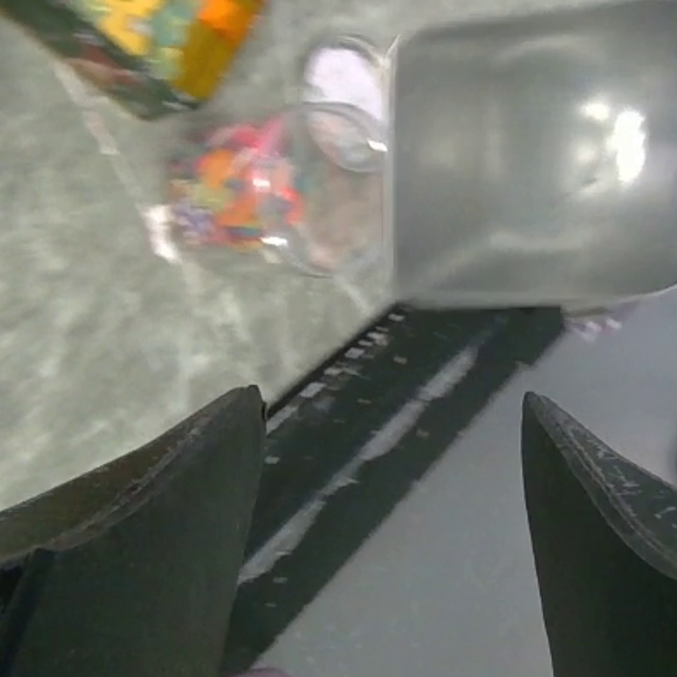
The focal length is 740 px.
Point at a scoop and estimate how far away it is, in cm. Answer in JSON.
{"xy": [571, 145], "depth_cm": 18.5}
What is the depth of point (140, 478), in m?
0.10
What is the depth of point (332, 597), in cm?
48.9
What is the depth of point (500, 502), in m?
0.61
